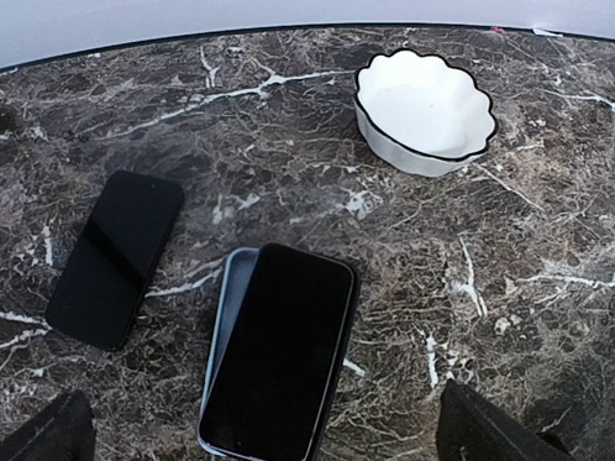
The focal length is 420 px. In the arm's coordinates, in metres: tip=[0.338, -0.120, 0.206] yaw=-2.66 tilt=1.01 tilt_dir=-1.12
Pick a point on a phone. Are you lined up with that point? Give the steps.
Phone: pixel (103, 282)
Spot straight below the gripper: (256, 434)
Gap right in the picture ≈ -0.116 m
Gap up in the picture ≈ 0.109 m
Picture right, in the arm's axes = (cos(yaw), sin(yaw)) = (cos(-2.66), sin(-2.66)) = (-0.886, -0.463)
Picture up, in the arm's axes = (-sin(yaw), cos(yaw)) = (0.463, -0.886)
Move = gap right × picture right + gap up × picture up = -0.116 × (-0.886, -0.463) + 0.109 × (0.463, -0.886) = (0.153, -0.043) m
Target = tip + move = (0.338, -0.120) + (0.153, -0.043) = (0.491, -0.163) m
Distance to move = √(0.153² + (-0.043)²) = 0.159 m
Lined up (within 0.02 m)? 0.159 ≥ 0.02, so no
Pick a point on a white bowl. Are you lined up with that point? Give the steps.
White bowl: pixel (427, 121)
Spot straight below the gripper: (256, 434)
Gap right in the picture ≈ 0.171 m
Gap up in the picture ≈ 0.267 m
Picture right, in the arm's axes = (cos(yaw), sin(yaw)) = (cos(-2.66), sin(-2.66)) = (-0.886, -0.463)
Picture up, in the arm's axes = (-sin(yaw), cos(yaw)) = (0.463, -0.886)
Move = gap right × picture right + gap up × picture up = 0.171 × (-0.886, -0.463) + 0.267 × (0.463, -0.886) = (-0.028, -0.316) m
Target = tip + move = (0.338, -0.120) + (-0.028, -0.316) = (0.310, -0.436) m
Distance to move = √((-0.028)² + (-0.316)²) = 0.317 m
Lined up (within 0.02 m)? 0.317 ≥ 0.02, so no
